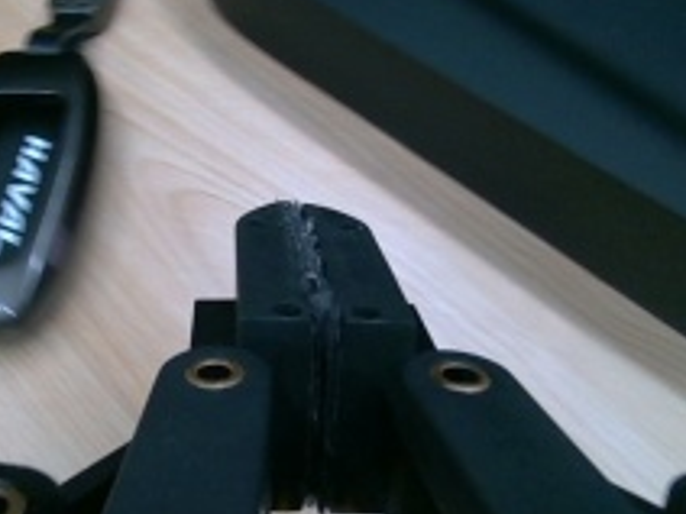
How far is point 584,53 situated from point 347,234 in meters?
0.15

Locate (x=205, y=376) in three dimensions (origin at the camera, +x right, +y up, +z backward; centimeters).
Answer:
(-1.5, -1.3, -7.3)

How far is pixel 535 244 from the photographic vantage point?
181 millimetres

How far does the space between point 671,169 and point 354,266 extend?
0.14m

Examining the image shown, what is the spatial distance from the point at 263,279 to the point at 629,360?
0.353 ft

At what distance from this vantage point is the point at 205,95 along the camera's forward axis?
20.2 centimetres

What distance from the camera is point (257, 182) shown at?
0.604 ft

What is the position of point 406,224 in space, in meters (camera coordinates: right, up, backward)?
(0.015, 0.008, -0.180)

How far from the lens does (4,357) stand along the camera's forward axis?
0.484 feet

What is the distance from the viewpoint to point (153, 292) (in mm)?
162

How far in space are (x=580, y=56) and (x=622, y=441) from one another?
0.397 feet

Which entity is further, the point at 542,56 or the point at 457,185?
the point at 542,56

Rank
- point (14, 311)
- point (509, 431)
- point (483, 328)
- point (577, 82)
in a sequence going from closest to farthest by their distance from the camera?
point (509, 431)
point (14, 311)
point (483, 328)
point (577, 82)

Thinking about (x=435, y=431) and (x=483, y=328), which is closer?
(x=435, y=431)

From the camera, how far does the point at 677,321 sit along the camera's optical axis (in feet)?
0.55

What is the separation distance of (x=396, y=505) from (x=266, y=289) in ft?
0.09

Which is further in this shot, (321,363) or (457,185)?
(457,185)

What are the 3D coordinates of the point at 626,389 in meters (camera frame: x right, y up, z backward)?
(0.059, -0.028, -0.160)

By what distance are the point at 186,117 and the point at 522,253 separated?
0.10m

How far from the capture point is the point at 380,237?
17.7 cm

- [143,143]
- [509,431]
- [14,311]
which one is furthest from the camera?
[143,143]

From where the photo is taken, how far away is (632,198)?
0.16m

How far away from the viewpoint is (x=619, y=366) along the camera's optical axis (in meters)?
0.16
